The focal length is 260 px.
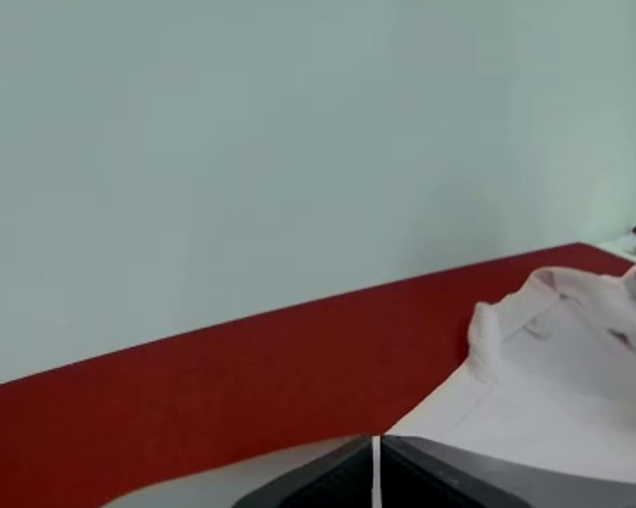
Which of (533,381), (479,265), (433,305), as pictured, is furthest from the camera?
(479,265)

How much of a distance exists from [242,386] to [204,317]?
0.103 m

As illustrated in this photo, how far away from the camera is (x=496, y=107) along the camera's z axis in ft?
1.022

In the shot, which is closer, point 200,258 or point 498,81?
point 200,258

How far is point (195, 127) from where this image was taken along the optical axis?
0.720 ft

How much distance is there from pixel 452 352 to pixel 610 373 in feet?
0.484

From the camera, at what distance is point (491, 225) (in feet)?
1.216

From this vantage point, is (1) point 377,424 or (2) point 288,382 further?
(2) point 288,382

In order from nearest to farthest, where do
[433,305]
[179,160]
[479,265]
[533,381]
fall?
[533,381] → [179,160] → [433,305] → [479,265]

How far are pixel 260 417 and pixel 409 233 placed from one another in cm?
26.4

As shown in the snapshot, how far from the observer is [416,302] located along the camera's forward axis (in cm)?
27.8

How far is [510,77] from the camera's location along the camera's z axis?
303 mm

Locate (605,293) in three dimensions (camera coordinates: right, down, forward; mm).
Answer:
(362, 32, 217)

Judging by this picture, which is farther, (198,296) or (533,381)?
(198,296)

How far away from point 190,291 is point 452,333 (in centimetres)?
25.5

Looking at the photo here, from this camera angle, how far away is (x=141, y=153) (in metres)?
0.209

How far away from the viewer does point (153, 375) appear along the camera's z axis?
0.201m

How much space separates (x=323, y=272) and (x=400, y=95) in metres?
0.213

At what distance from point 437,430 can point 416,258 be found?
24.9cm

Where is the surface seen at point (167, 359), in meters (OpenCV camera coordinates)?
(-0.141, 0.090, 0.219)

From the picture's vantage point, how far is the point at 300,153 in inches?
10.06

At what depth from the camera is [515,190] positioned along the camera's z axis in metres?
0.370

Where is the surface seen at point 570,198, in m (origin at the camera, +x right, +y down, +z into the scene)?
(0.549, -0.155, 0.438)
